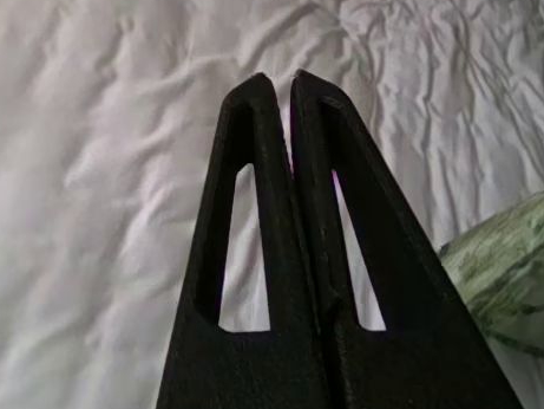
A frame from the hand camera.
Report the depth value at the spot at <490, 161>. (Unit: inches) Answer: 36.3
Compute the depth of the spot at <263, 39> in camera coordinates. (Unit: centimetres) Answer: 85.5
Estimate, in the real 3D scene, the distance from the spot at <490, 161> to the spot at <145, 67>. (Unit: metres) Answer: 0.426
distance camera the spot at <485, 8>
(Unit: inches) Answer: 41.4
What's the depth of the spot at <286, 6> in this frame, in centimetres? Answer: 89.5
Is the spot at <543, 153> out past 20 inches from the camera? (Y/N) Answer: Y
